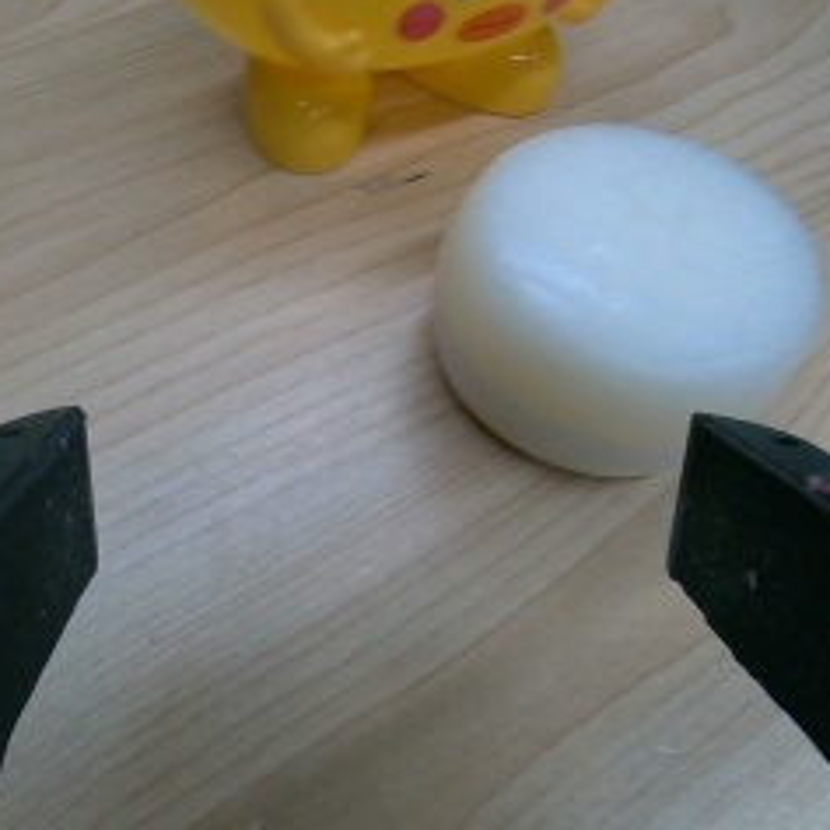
What is the direct line distance between the round white puck-shaped block seen at (x=625, y=285) and the yellow cartoon-faced bowl seen at (x=390, y=61)?
Answer: Just about 3 inches.
Quick one: is the round white puck-shaped block under 1 inch wide?
Answer: No
Which of the yellow cartoon-faced bowl and the round white puck-shaped block is at the greater distance from the camera?
Answer: It's the yellow cartoon-faced bowl.
